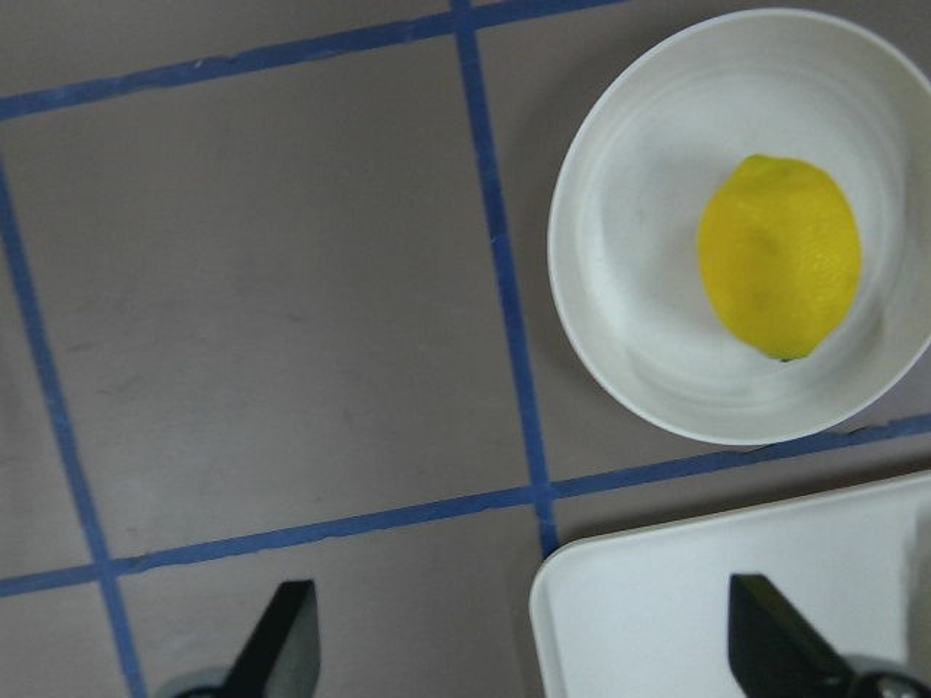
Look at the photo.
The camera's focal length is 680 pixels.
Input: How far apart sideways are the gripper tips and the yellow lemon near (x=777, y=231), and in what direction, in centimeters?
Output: 11.3 centimeters to the right
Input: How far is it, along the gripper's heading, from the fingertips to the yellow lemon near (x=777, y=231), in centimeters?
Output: 12.5 centimeters
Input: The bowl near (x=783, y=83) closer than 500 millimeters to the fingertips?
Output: Yes
